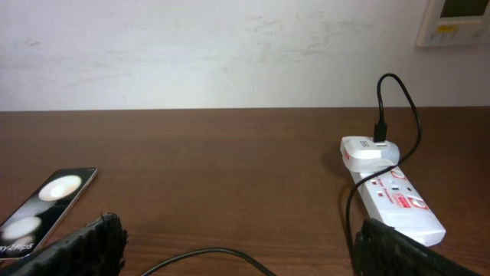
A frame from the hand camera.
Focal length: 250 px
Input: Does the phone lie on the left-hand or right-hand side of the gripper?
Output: left
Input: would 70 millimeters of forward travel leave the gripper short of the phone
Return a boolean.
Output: true
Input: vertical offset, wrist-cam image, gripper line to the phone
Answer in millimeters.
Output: down 162 millimeters
